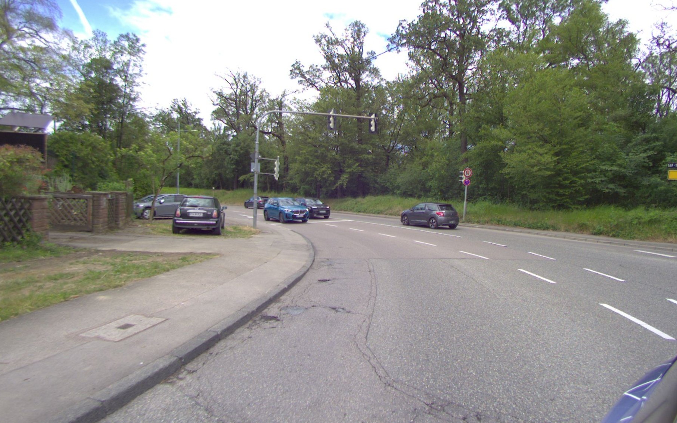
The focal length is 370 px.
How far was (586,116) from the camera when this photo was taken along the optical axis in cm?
2410

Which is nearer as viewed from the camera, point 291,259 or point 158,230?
point 291,259

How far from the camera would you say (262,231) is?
621 inches

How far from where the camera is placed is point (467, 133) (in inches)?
1158

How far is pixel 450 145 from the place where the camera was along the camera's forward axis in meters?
40.7

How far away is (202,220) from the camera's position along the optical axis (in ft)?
43.3

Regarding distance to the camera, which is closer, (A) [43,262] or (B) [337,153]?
(A) [43,262]

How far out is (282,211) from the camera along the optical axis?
23.8 metres

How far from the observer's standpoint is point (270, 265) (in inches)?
306

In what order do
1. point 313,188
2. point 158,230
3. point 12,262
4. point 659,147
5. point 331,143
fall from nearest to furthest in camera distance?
point 12,262, point 158,230, point 659,147, point 331,143, point 313,188

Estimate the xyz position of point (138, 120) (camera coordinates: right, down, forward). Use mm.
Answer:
(-17435, -7621, 32282)

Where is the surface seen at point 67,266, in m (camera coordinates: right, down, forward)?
(-4.83, 0.94, 6.61)

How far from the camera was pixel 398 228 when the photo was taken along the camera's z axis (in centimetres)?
1992

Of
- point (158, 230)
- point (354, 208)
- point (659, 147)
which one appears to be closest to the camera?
point (158, 230)

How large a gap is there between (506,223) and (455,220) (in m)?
3.73

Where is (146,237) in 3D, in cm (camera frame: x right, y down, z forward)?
(-592, 76, 1140)

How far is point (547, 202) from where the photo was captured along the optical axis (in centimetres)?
2177

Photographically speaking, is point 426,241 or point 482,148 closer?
point 426,241

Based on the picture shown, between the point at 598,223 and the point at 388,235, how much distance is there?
1041cm

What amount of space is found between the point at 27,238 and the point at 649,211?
2195cm

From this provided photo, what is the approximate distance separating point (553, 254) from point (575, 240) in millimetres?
5177

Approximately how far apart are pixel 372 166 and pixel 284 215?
25.6m

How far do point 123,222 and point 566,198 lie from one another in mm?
21909
